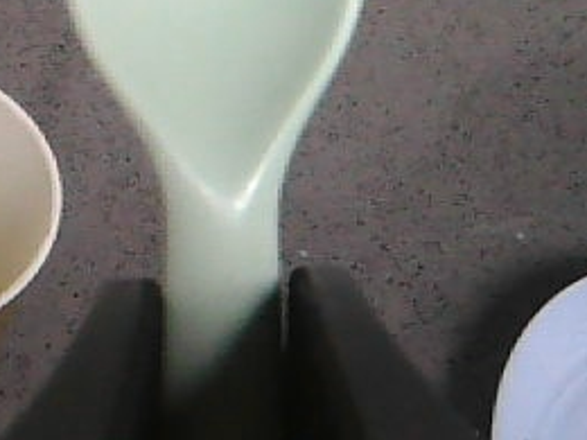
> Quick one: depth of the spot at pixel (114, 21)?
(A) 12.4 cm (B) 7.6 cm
(A)
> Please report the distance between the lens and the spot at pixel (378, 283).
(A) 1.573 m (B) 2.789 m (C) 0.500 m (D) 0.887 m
(C)
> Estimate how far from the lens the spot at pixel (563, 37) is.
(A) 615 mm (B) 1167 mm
(A)
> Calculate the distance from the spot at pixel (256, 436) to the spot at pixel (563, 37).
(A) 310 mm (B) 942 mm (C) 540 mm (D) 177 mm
(C)
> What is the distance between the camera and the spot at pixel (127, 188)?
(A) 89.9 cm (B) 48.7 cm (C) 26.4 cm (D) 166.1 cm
(B)
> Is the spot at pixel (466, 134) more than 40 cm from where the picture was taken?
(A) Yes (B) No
(A)
